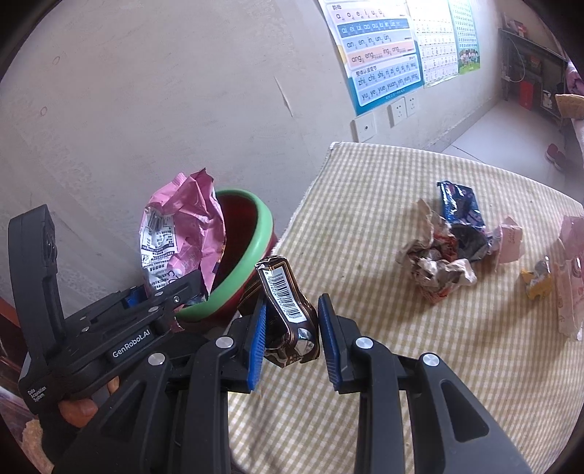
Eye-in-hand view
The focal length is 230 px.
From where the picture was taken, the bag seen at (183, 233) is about 17.4 cm away.
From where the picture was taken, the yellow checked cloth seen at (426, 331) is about 18.8 cm away.
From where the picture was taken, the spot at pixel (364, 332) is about 21.3 cm away.
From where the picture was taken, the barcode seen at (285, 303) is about 10.9 cm away.
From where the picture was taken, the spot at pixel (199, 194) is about 16.1 cm away.
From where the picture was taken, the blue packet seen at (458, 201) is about 23.0 cm away.
